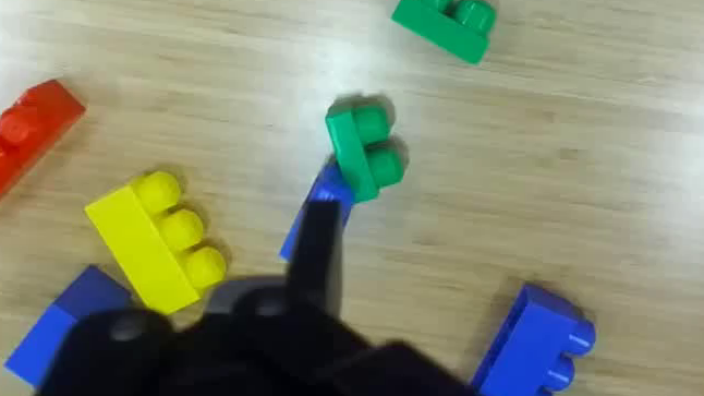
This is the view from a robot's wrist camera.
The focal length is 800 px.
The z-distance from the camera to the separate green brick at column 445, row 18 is 48.5 centimeters.
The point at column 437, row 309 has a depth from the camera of 59.7 centimeters.
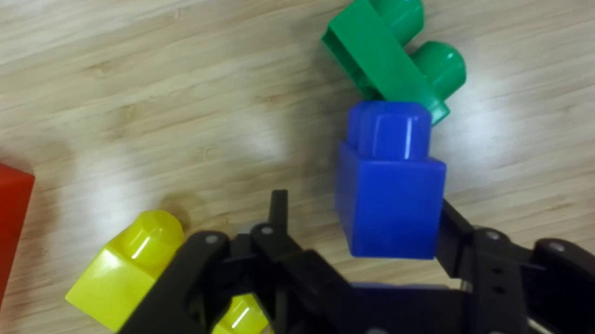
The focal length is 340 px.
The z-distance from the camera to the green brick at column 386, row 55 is 13.0 centimeters.
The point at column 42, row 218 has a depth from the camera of 19.0 centimeters.
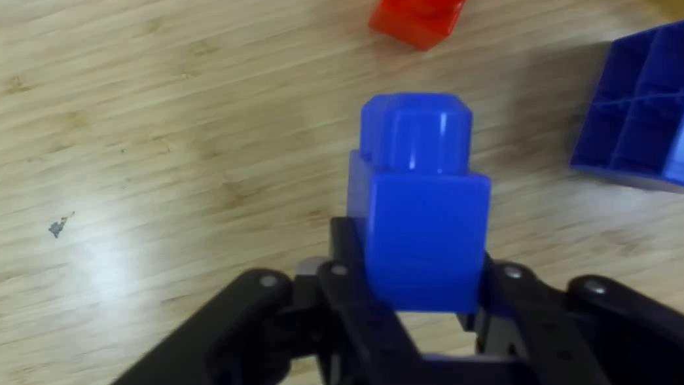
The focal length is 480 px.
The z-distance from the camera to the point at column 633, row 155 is 20.5 centimeters.
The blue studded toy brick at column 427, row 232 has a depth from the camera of 13.3 centimeters.
